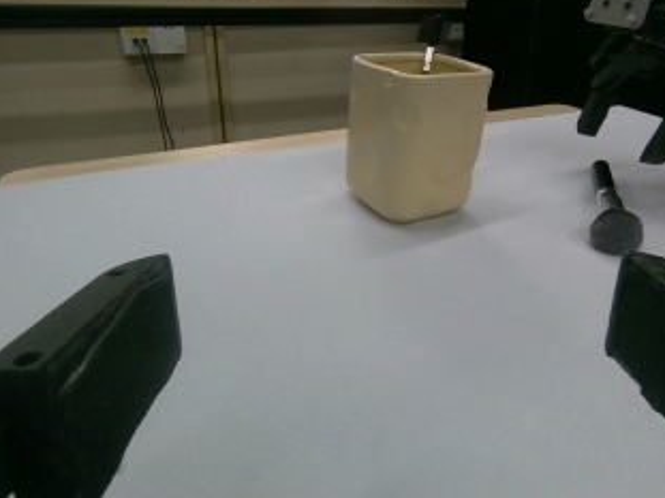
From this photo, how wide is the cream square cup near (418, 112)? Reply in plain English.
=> A gripper closing on the cream square cup near (418, 112) needs an opening of about 95 mm.
